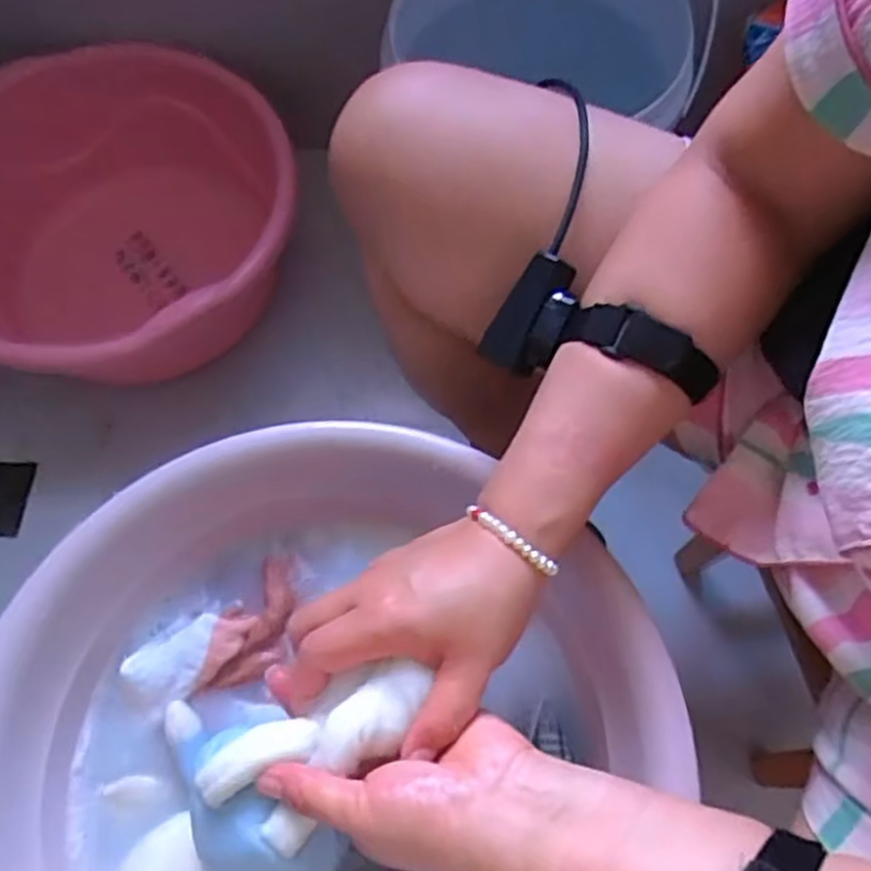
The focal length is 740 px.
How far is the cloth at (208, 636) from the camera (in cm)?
49.2
